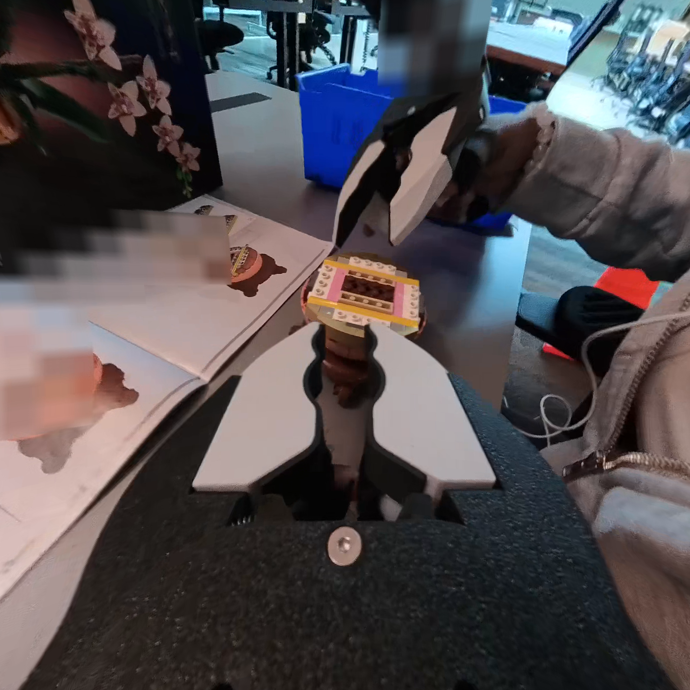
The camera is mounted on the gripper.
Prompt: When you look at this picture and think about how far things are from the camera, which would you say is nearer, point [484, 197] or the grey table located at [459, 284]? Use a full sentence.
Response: In the depth comparison of point [484, 197] and the grey table located at [459, 284], the closer one is point [484, 197].

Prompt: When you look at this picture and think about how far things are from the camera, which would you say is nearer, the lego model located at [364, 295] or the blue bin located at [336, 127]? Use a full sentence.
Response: In the depth comparison of the lego model located at [364, 295] and the blue bin located at [336, 127], the closer one is the lego model.

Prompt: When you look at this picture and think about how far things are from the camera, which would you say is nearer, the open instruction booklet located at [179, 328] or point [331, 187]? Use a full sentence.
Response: In the depth comparison of the open instruction booklet located at [179, 328] and point [331, 187], the closer one is the open instruction booklet located at [179, 328].

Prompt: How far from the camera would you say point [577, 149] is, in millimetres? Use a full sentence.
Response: From the viewpoint of this photo, point [577, 149] is 219 mm away.

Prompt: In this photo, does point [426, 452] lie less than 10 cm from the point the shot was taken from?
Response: Yes

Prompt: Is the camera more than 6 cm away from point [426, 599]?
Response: No

